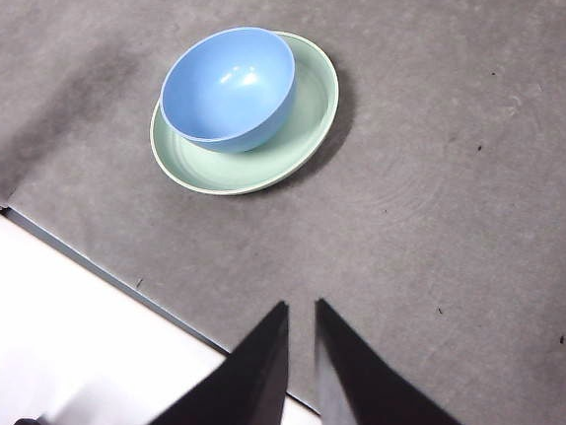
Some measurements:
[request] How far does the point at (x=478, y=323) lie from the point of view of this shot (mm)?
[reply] Roughly 322mm from the viewpoint.
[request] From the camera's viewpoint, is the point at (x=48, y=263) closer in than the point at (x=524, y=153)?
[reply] No
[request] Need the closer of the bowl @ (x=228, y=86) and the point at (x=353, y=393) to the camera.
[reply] Should be the point at (x=353, y=393).
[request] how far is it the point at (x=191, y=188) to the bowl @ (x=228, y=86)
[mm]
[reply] Approximately 126mm.
